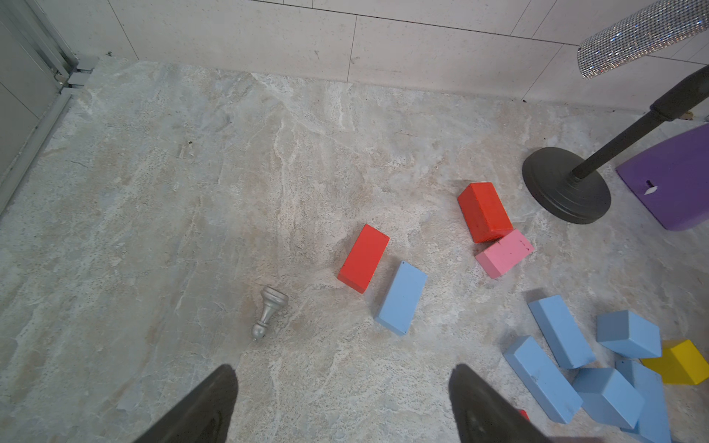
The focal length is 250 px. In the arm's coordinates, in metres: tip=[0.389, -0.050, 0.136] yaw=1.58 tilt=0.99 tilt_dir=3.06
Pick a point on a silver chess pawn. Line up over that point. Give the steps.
Silver chess pawn: pixel (268, 311)
Where the gripper would land: (322, 377)
Error right in the picture ≈ -0.048 m
Error up in the picture ≈ 0.043 m
Picture right, in the arm's axes = (cos(yaw), sin(yaw)) = (cos(1.58), sin(1.58)) = (-0.009, 1.000)
Picture up, in the arm's axes = (-sin(yaw), cos(yaw)) = (-1.000, -0.009)
Move = error right × picture right + error up × picture up = -0.048 × (-0.009, 1.000) + 0.043 × (-1.000, -0.009) = (-0.043, -0.048) m
Target = tip + move = (0.389, -0.050) + (-0.043, -0.048) = (0.346, -0.098) m
Distance to move = √((-0.043)² + (-0.048)²) = 0.064 m
Lined up before the move (within 0.02 m)? 0.064 ≥ 0.02, so no
